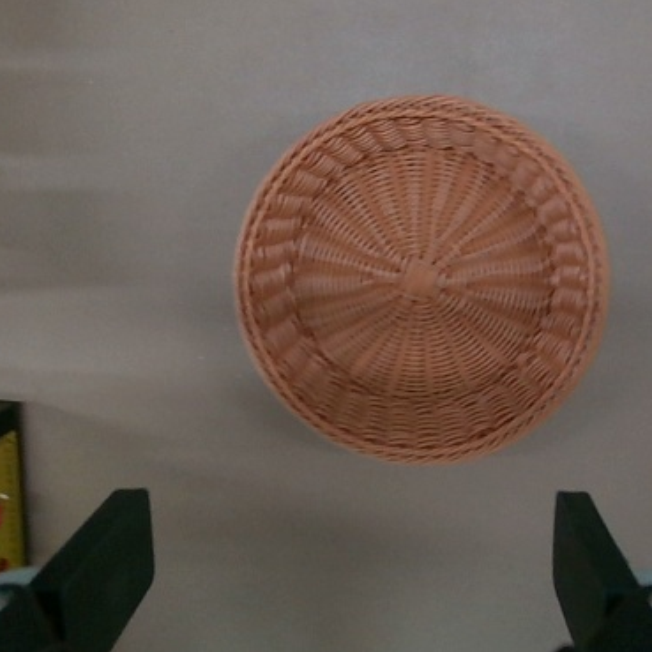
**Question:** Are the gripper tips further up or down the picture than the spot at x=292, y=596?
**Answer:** up

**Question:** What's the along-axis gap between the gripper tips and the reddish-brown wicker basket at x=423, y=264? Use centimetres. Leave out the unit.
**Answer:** 42.1

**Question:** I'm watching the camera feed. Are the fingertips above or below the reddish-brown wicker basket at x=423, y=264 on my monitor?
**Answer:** below

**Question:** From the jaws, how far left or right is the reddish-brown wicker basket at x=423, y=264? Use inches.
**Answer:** 1.0 right

